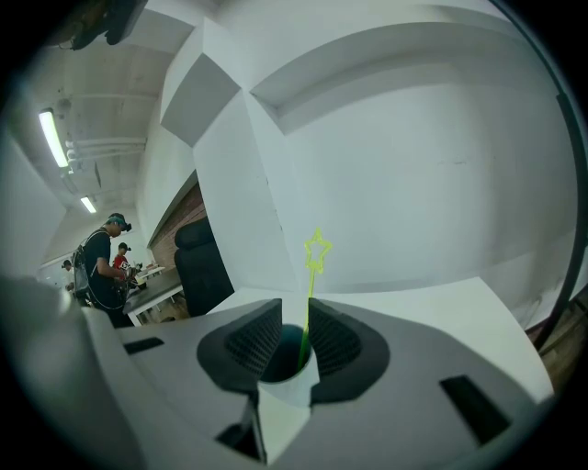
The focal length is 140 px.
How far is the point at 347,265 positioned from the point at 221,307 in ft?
1.635

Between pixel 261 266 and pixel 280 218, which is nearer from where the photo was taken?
pixel 280 218

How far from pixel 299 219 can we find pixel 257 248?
0.575 ft

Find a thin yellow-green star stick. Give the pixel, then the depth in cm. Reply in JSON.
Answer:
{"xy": [316, 250], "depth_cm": 54.1}

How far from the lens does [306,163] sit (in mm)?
491

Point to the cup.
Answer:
(287, 386)

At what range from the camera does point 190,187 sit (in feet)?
2.853

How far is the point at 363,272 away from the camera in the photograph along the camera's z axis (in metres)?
0.494

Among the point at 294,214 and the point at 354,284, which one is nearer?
the point at 294,214

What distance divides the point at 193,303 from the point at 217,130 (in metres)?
0.978

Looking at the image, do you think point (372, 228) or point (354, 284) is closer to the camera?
point (372, 228)

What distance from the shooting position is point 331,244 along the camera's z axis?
52.8 centimetres

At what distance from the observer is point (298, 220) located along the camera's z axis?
0.476 metres

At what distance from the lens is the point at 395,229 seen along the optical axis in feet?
1.329

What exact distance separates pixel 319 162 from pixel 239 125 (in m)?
0.306

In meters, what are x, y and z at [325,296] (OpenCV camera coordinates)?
(0.092, 0.186, 0.376)

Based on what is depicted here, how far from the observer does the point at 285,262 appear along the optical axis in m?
0.427

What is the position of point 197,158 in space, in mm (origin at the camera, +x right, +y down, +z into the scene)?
(-463, -352, 537)

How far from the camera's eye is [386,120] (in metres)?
0.323
